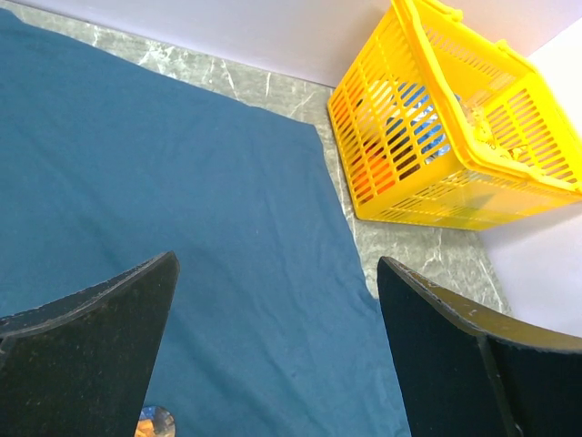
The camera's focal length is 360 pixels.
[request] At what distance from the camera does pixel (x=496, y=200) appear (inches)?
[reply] 23.2
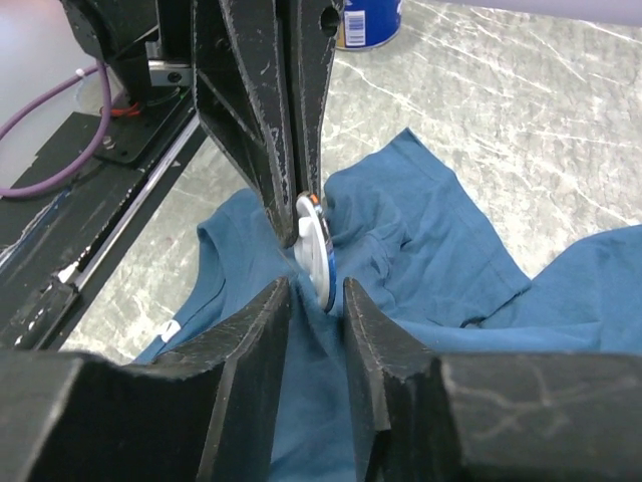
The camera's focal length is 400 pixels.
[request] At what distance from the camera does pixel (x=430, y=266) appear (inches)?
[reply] 12.0
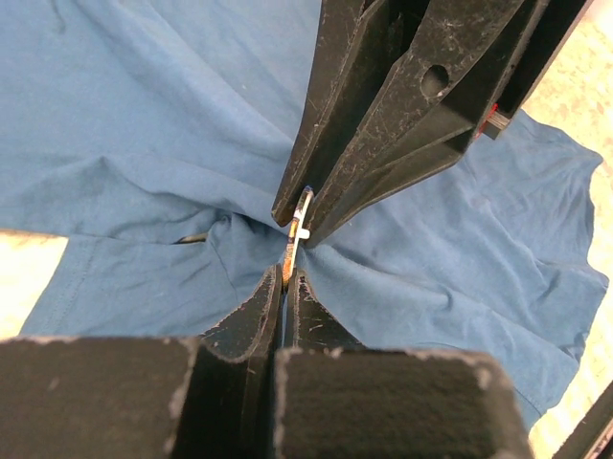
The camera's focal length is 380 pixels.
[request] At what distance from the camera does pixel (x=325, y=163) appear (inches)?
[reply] 5.8
